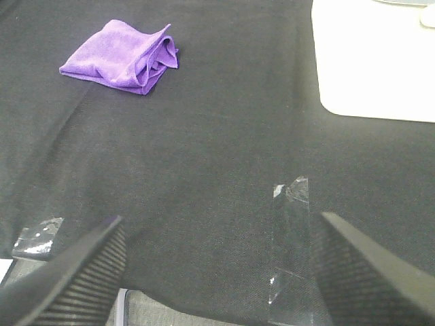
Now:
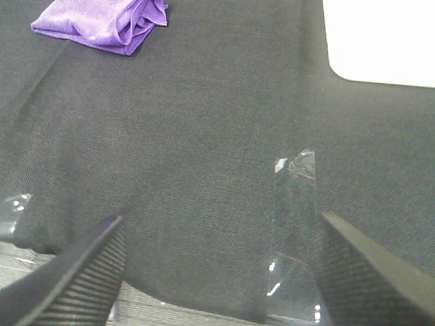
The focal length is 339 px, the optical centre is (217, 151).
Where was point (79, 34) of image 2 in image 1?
[102, 77]
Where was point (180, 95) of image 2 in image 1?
[190, 129]
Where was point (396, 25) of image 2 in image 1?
[380, 65]
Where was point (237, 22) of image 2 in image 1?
[239, 63]
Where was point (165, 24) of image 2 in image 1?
[176, 66]
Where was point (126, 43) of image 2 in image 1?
[143, 85]
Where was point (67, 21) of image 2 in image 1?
[92, 66]
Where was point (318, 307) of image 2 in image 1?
[312, 314]
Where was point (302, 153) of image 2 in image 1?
[297, 180]
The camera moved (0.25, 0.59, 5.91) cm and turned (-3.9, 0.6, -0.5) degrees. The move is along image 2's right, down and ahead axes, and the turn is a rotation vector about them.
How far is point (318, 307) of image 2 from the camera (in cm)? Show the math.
Match in image 1: (312, 314)
Lens distortion: small
With the camera's turn undone = (312, 314) rotated by (3.9, -0.6, 0.5) degrees = (304, 287)
Disparity in y = 287 - 307 = -20 px
Pixels from centre = 287 - 151 = 136 px
Depth = (focal length · move down - pixels from centre · move ahead) / disparity = (339 · 0.59 - 136 · 5.91) / (-20) = (200.01 - 803.76) / (-20) = -603.75 / (-20) = 30.2 cm
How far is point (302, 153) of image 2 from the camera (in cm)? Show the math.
Match in image 1: (297, 180)
Lens distortion: small
With the camera's turn undone = (297, 180) rotated by (3.9, -0.6, 0.5) degrees = (293, 157)
Disparity in x = 293 - 302 = -9 px, too small to triangulate
Estimated depth ≈ 39.1 cm
